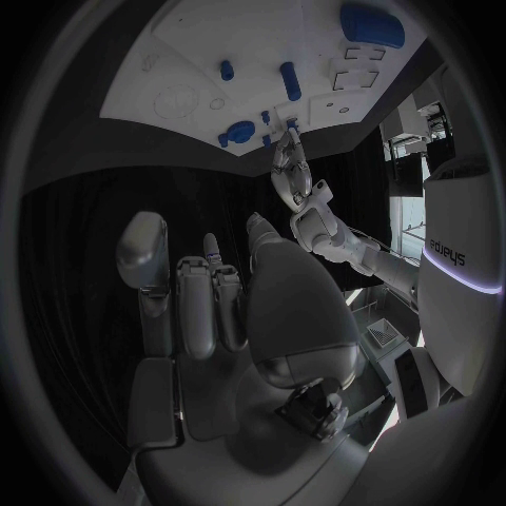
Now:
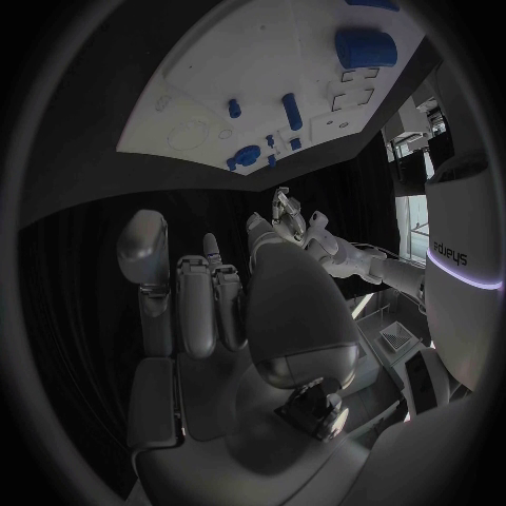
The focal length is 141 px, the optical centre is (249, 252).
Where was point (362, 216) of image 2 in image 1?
[355, 211]
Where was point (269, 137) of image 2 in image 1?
[264, 113]
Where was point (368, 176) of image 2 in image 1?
[364, 172]
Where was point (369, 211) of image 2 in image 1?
[362, 207]
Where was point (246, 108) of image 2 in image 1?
[240, 72]
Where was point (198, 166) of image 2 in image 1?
[188, 139]
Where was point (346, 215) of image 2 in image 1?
[339, 209]
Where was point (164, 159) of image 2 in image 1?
[151, 129]
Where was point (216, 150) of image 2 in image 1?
[207, 122]
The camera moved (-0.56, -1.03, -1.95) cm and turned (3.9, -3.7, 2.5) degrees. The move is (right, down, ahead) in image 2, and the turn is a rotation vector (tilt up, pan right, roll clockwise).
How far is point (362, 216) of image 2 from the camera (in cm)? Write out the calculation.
In image 1: (355, 211)
Lens distortion: too large to triangulate
Depth: about 120.6 cm
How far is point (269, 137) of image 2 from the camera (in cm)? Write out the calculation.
In image 1: (264, 113)
Lens distortion: too large to triangulate
Depth: about 25.1 cm
